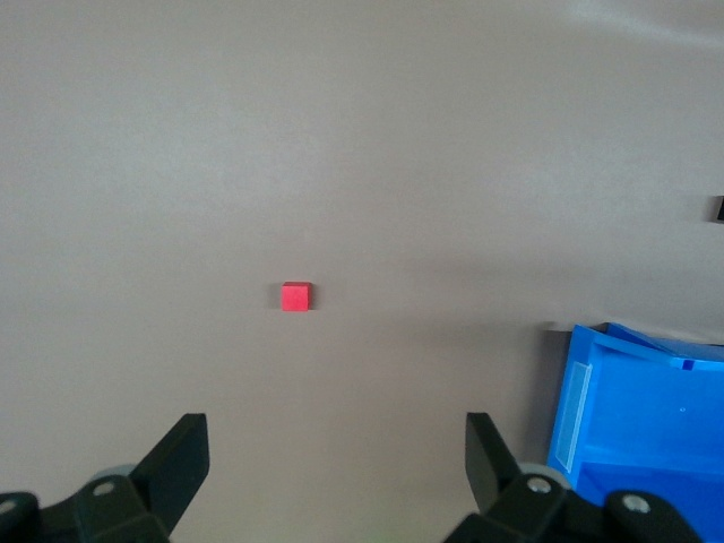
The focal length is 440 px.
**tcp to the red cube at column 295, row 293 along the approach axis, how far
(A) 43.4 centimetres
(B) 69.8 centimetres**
(A) 43.4 centimetres

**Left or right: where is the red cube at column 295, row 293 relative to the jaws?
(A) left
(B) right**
(A) left

